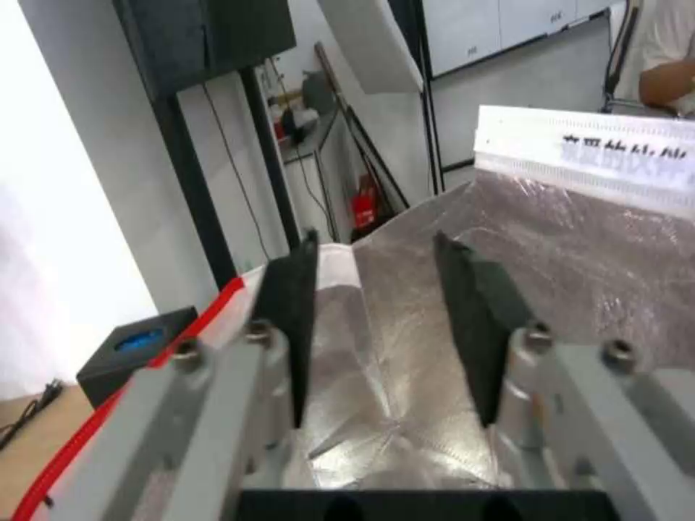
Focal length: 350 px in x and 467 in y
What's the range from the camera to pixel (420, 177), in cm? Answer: 300.1 centimetres
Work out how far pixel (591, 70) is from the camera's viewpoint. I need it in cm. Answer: 261.0 centimetres
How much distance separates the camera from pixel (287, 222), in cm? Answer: 140.4 centimetres
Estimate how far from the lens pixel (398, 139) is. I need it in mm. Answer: 2901 millimetres
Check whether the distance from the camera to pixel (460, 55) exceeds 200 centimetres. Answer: Yes
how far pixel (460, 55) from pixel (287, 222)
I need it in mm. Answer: 1741 millimetres
